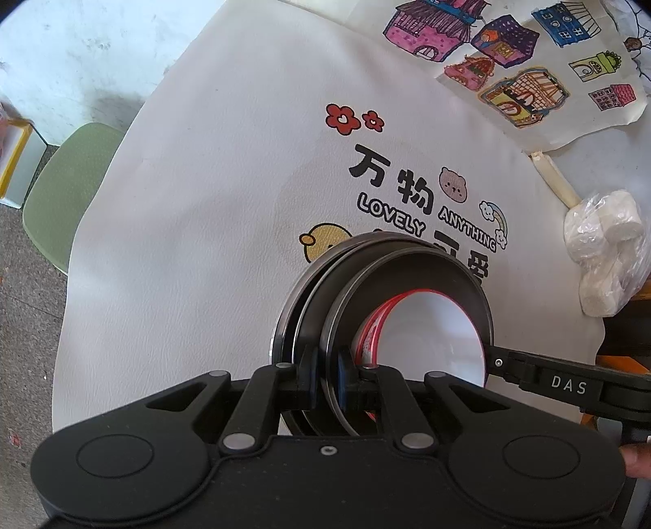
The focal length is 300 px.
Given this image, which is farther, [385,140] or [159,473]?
[385,140]

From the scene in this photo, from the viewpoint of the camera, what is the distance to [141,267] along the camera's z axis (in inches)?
6.47

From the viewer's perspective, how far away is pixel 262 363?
192mm

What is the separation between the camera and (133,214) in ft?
0.533

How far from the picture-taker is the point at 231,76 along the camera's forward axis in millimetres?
192

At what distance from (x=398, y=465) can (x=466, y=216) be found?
0.901ft

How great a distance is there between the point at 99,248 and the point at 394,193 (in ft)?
0.740

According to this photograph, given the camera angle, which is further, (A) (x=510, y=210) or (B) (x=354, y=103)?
(A) (x=510, y=210)

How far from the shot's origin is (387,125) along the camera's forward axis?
246 millimetres

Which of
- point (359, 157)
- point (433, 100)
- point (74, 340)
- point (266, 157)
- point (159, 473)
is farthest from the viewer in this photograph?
point (433, 100)

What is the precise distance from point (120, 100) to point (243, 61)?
41.1 cm

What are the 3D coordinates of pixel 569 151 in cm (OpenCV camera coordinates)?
(34.5, -18.5, 30.5)

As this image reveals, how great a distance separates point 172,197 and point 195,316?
7.9 centimetres

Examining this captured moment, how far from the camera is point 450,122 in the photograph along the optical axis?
0.280 meters

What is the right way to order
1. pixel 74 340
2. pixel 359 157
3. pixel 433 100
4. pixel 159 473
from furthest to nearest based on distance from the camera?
pixel 433 100 → pixel 359 157 → pixel 74 340 → pixel 159 473

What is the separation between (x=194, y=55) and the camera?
0.180 m

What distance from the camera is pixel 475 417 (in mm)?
64

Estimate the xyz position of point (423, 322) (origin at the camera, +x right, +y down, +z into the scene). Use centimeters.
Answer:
(5.5, 2.4, 17.0)

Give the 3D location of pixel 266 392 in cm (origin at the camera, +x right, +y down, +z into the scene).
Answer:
(-1.8, 3.2, 8.2)

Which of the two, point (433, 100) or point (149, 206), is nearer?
point (149, 206)

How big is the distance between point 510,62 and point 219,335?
379 millimetres

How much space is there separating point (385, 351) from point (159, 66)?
1.585 ft

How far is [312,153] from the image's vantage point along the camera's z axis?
21.6 cm
